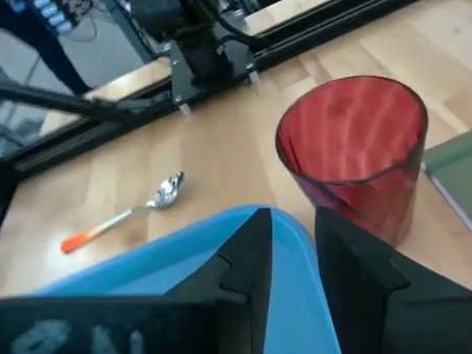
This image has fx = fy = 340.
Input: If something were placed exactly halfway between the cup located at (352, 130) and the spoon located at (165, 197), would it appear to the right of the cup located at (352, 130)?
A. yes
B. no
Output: B.
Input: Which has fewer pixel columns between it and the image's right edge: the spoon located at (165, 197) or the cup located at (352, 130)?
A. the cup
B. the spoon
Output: A.
